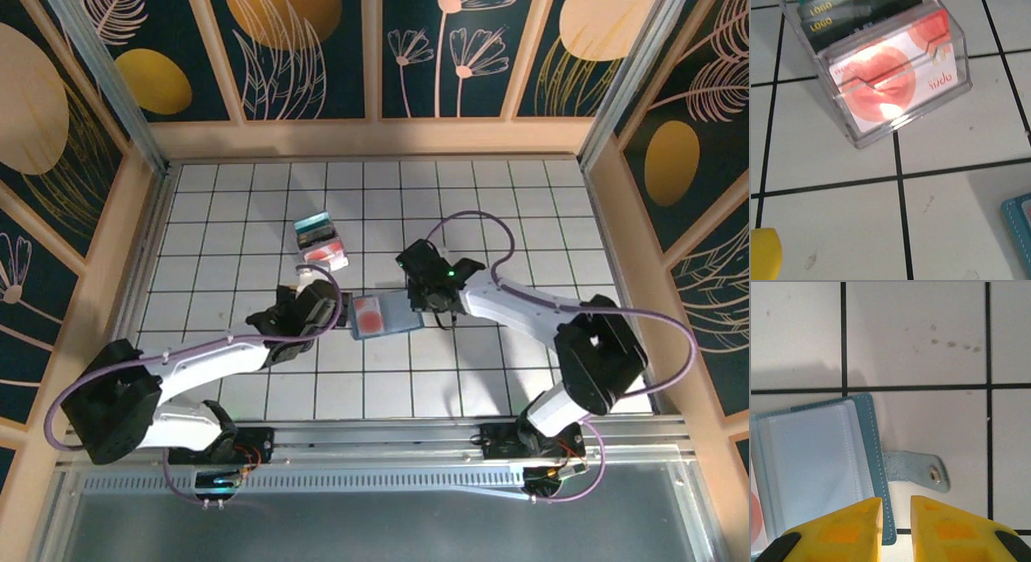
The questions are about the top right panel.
the black card @ (859, 5) L-R distance from jaws (metres; count right as positive)	-0.042
the black card @ (859, 5) distance along gripper axis (metres)	0.152
